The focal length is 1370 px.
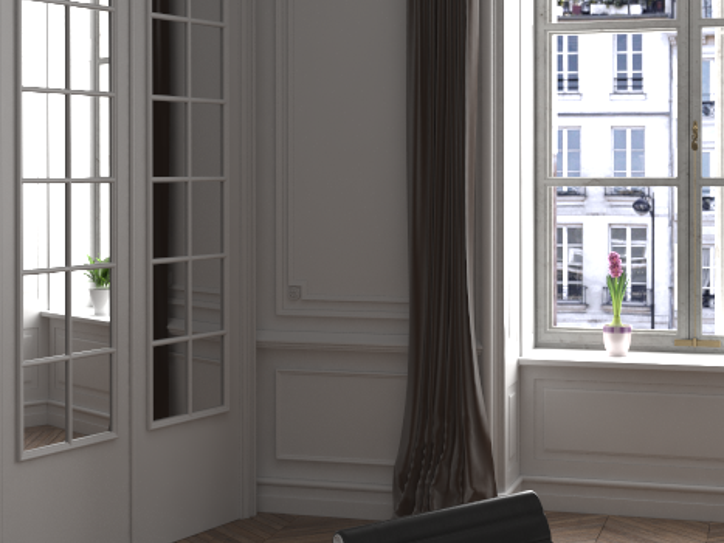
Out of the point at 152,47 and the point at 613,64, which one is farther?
the point at 613,64

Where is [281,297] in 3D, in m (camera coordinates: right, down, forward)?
(-0.36, 0.11, 6.21)

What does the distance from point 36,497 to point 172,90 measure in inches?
67.3

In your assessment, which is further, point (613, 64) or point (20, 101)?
point (613, 64)

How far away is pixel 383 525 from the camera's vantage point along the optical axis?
244 centimetres

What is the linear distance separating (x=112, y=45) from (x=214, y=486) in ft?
6.41

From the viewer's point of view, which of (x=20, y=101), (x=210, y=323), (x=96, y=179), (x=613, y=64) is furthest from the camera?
(x=613, y=64)

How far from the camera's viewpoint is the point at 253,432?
6.18 meters

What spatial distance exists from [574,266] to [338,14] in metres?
3.77

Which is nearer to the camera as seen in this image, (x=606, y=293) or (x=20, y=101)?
(x=20, y=101)

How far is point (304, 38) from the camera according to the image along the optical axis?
6.10m

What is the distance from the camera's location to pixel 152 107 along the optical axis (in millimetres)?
5556

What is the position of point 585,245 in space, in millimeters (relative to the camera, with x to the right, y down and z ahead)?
(1515, -177, 9273)

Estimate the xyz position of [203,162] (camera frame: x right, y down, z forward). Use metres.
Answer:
(-0.67, -0.47, 5.84)

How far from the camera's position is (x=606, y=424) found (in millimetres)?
6175

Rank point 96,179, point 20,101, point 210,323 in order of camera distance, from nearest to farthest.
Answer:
point 20,101
point 96,179
point 210,323

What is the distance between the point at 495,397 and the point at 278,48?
182cm

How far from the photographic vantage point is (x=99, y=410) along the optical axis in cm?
538

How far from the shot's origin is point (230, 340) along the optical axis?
6047 millimetres

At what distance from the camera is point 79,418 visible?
5.29m

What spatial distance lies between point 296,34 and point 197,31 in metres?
0.53

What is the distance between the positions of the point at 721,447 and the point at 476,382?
1.14m

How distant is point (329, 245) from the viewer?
20.1 ft
